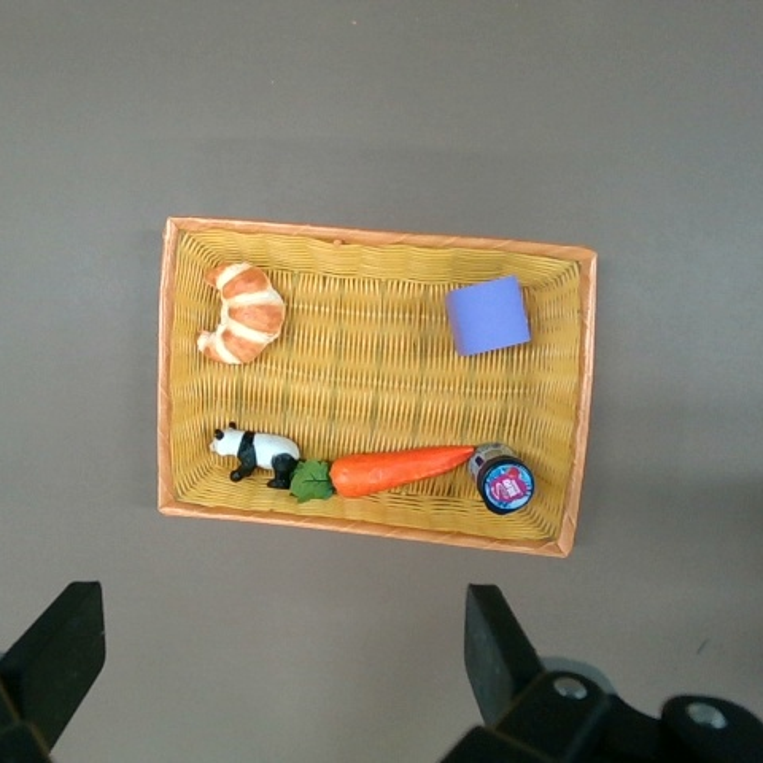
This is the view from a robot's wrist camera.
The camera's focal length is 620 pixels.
1. The basket less wide than 19 in?
yes
2. Roughly how long would you say the basket is? Tell me briefly.
Around 15.6 in long.
